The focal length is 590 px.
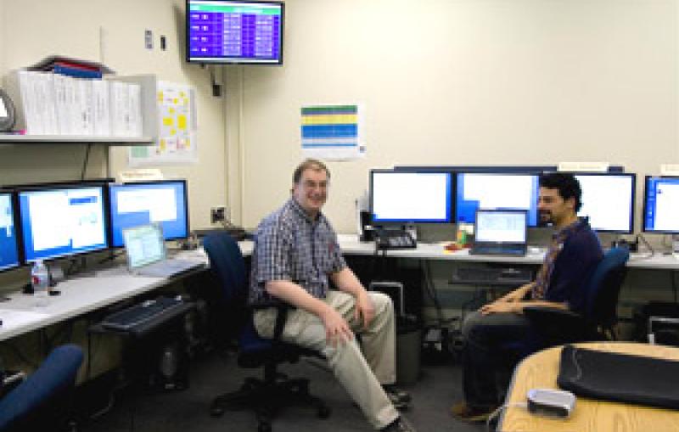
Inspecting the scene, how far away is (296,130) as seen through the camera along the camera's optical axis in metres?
4.22

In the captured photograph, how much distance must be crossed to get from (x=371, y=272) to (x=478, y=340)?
3.87 ft

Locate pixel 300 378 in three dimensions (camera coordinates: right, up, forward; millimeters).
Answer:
(-218, -897, 3277)

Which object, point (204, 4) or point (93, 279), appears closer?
point (93, 279)

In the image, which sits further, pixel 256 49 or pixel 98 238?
pixel 256 49

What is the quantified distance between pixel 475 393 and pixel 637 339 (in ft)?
4.09

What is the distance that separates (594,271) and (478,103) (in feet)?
5.40

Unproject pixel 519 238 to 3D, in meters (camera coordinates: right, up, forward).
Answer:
(1.06, -0.13, 3.48)

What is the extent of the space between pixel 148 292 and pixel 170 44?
1606 millimetres

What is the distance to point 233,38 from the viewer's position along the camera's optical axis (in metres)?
3.91

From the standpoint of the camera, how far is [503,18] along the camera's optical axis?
3746mm

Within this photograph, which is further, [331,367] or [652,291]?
[652,291]

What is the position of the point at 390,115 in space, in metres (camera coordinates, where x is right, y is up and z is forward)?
(0.35, 0.68, 4.02)

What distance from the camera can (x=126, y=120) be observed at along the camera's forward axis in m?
2.96

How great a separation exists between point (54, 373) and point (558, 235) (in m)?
2.10

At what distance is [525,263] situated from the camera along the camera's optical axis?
134 inches

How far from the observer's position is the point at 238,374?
3.46 m

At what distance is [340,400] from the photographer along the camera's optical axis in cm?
309

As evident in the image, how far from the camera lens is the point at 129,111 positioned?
2963 millimetres

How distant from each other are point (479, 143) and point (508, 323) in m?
1.52

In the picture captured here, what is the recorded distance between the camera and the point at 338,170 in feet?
13.7
